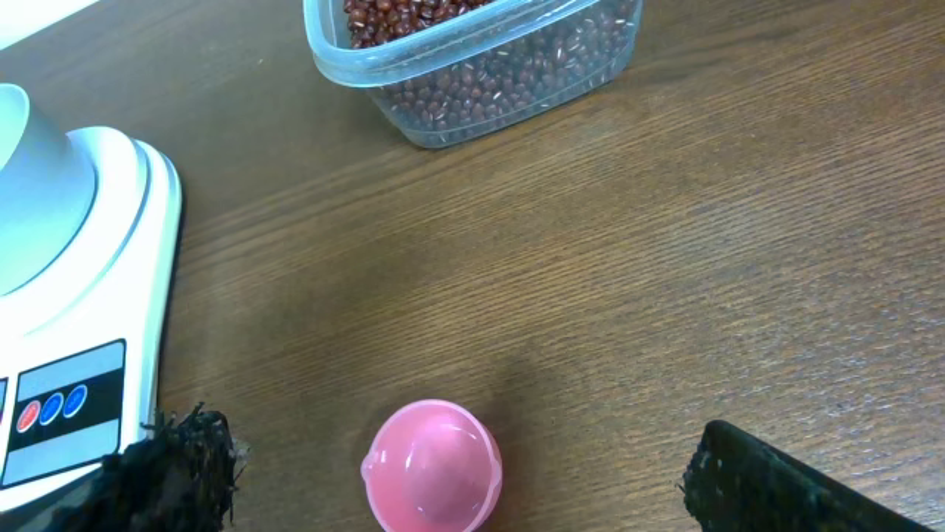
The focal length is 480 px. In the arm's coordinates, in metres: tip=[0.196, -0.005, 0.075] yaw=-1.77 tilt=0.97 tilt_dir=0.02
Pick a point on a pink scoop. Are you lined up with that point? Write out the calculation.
Pink scoop: pixel (431, 466)
Spot straight below the gripper: (542, 480)
Gap right in the picture: about -0.039 m
Gap up in the picture: about 0.004 m
Picture right, in the arm's axes = (cos(yaw), sin(yaw)) = (cos(-1.77), sin(-1.77)) = (-0.198, -0.980)
Picture up, in the arm's axes = (-sin(yaw), cos(yaw)) = (0.980, -0.198)
Move = gap right * picture right + gap up * picture up = -0.039 * (-0.198, -0.980) + 0.004 * (0.980, -0.198) = (0.012, 0.037) m
New position = tip + move = (0.196, -0.005) + (0.012, 0.037) = (0.208, 0.032) m
Length of the move = sqrt(0.012^2 + 0.037^2) = 0.039 m
Lined up (within 0.02 m)? 0.039 >= 0.02, so no
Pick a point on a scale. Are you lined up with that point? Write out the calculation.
Scale: pixel (83, 315)
Spot straight below the gripper: (542, 480)
Gap right in the picture: about -0.228 m
Gap up in the picture: about 0.078 m
Picture right, in the arm's axes = (cos(yaw), sin(yaw)) = (cos(-1.77), sin(-1.77)) = (-0.198, -0.980)
Picture up, in the arm's axes = (-sin(yaw), cos(yaw)) = (0.980, -0.198)
Move = gap right * picture right + gap up * picture up = -0.228 * (-0.198, -0.980) + 0.078 * (0.980, -0.198) = (0.122, 0.208) m
New position = tip + move = (0.196, -0.005) + (0.122, 0.208) = (0.318, 0.203) m
Length of the move = sqrt(0.122^2 + 0.208^2) = 0.241 m
Lined up (within 0.02 m)? 0.241 >= 0.02, so no
